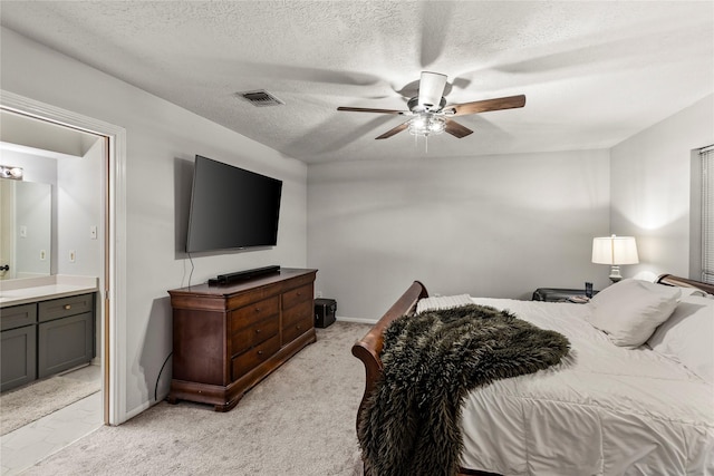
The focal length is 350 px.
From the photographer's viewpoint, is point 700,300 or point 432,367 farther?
point 700,300

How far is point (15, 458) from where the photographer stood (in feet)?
6.97

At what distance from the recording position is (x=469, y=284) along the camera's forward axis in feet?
16.0

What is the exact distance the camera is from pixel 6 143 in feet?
9.95

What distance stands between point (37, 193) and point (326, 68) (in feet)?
10.9

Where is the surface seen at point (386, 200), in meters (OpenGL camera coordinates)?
(0.44, 0.56, -5.21)

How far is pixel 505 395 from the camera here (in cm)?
158

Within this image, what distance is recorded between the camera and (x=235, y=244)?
360 centimetres

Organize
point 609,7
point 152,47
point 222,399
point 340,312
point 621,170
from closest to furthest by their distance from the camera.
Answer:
point 609,7
point 152,47
point 222,399
point 621,170
point 340,312

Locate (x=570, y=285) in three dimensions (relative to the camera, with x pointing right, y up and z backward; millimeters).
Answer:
(2774, -623, -4543)

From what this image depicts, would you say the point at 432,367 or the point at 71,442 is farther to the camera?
the point at 71,442

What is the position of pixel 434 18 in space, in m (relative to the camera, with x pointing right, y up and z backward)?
(0.39, 1.10, -1.76)

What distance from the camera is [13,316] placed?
2.94 meters

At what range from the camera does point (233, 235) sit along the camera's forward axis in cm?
356

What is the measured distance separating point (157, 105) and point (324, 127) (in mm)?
1498

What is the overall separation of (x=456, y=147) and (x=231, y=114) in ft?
8.87

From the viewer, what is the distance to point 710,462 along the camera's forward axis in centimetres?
134

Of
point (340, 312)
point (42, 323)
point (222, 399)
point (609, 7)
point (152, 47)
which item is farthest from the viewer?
point (340, 312)

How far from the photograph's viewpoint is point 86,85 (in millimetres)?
2297

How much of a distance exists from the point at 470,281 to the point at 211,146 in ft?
12.0

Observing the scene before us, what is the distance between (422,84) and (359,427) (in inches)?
78.6

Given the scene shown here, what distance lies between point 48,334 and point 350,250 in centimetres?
355

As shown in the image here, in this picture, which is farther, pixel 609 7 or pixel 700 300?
pixel 700 300
